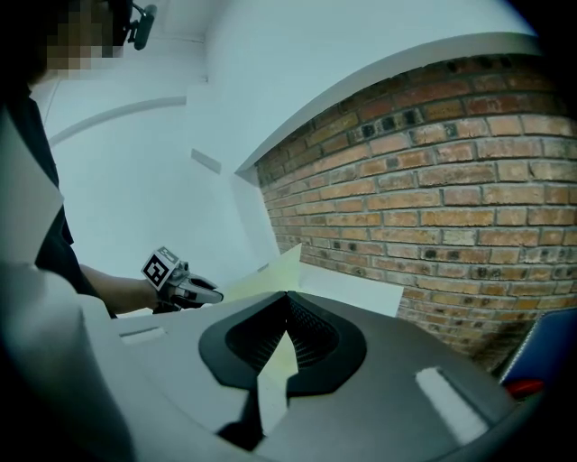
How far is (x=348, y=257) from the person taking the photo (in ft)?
1.874

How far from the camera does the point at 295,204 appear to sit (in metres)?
0.714

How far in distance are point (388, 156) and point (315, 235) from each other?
46.6 centimetres

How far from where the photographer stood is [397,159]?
313 millimetres

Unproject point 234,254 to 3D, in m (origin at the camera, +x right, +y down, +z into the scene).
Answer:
(-0.374, 0.181, 0.901)

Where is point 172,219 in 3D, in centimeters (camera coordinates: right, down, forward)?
(-72.7, -5.2, 70.0)

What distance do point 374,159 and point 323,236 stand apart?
0.399 metres

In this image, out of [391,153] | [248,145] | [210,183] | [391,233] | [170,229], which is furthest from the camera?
[210,183]

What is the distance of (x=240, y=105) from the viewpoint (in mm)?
503

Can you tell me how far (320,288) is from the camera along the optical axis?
1.879ft

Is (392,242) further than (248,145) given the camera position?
No

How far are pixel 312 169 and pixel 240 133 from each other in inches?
16.36

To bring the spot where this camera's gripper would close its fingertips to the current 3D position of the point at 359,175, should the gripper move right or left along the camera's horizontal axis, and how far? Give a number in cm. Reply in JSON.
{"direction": "right", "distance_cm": 25.2}

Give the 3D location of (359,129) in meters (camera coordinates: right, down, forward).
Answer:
(0.232, -0.323, 0.357)

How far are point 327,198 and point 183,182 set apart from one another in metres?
0.883

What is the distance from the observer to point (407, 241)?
1.189 feet

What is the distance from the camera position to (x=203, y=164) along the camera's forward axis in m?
0.802

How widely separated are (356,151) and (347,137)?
59 millimetres

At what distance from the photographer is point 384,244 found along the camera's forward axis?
431 millimetres

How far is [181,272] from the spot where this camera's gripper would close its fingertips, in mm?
300

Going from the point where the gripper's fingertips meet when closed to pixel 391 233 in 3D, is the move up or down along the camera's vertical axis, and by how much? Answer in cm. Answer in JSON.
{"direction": "up", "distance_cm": 3.5}

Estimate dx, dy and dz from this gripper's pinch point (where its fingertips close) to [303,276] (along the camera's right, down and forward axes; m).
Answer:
(0.087, 0.206, 0.592)

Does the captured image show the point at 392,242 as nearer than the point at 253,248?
Yes

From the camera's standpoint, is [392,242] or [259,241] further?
[259,241]

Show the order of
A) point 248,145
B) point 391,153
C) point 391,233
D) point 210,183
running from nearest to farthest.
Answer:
point 391,153 < point 391,233 < point 248,145 < point 210,183

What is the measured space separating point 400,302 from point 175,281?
0.764m

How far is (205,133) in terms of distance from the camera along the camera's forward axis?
2.377ft
